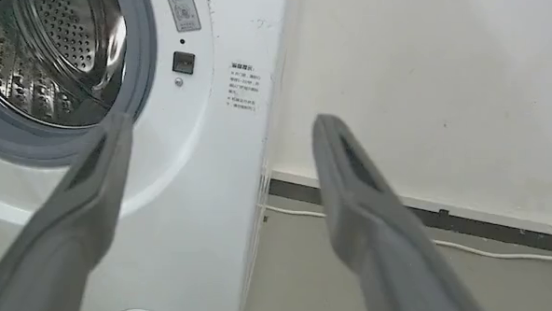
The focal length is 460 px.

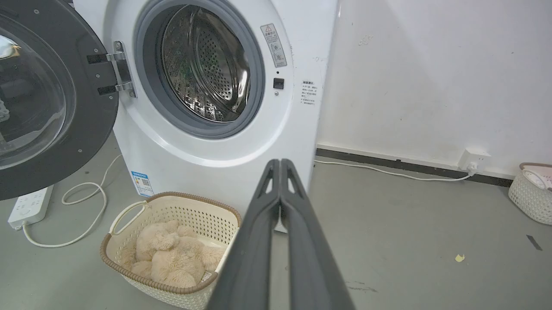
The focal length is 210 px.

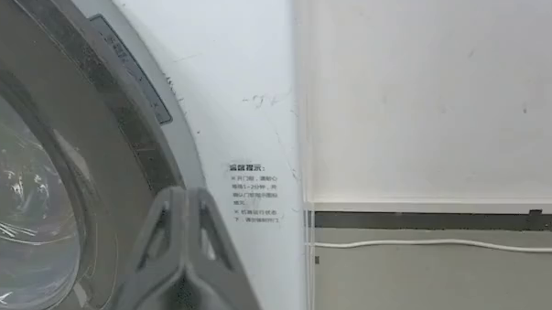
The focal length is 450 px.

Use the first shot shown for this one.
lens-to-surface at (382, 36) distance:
93 cm
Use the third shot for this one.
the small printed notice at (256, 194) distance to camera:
29 cm
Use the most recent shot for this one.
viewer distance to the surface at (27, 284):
38 cm
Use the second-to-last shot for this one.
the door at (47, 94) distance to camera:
41 cm
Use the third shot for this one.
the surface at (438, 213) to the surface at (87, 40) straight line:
85 cm
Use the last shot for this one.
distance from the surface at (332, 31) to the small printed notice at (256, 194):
55 cm
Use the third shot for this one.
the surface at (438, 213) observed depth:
94 cm
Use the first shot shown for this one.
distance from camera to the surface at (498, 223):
109 cm
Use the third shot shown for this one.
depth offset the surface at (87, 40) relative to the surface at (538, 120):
-63 cm
